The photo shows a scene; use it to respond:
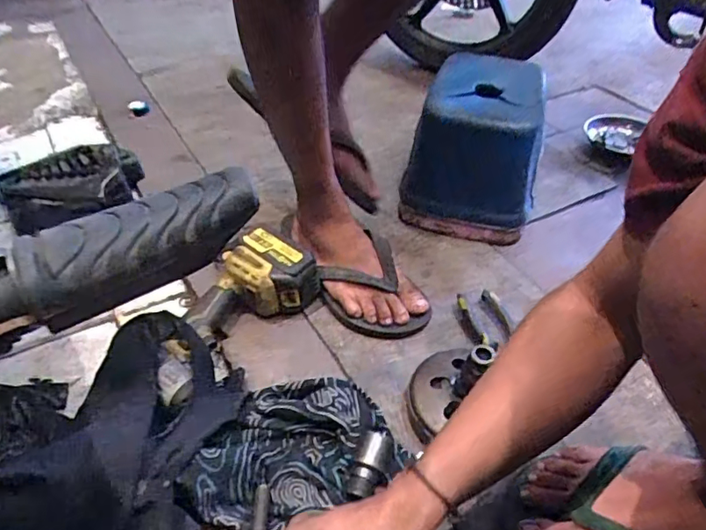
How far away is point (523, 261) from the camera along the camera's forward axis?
79.5 centimetres

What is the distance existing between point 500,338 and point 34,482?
49.6 cm

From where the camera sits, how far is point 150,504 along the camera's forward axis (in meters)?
0.432

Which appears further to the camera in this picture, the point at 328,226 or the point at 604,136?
the point at 604,136

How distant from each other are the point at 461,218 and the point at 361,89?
55.1 centimetres

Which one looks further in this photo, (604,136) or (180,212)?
(604,136)

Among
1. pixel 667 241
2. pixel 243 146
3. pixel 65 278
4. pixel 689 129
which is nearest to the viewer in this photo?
pixel 65 278

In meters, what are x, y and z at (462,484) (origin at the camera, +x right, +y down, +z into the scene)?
(0.078, 0.156, 0.390)

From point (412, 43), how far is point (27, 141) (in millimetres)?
825

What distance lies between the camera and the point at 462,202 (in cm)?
79.3

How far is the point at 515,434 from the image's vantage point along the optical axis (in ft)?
1.296

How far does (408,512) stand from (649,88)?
119.2 cm

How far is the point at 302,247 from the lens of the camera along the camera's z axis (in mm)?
687

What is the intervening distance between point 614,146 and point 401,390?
2.234 feet

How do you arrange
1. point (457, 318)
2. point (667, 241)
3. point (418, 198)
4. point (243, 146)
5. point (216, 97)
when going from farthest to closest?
point (216, 97), point (243, 146), point (418, 198), point (457, 318), point (667, 241)

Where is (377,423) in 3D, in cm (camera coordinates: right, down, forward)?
(2.6, 16.4, 57.2)

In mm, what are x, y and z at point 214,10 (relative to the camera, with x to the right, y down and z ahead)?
(-387, -710, 1540)

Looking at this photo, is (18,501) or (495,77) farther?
(495,77)

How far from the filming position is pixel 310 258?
66.2 cm

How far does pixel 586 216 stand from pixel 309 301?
48.4 cm

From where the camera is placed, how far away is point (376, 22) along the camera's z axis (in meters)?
0.632

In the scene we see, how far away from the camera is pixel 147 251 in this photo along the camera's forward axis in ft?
0.604

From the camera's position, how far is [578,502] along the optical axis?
489 millimetres
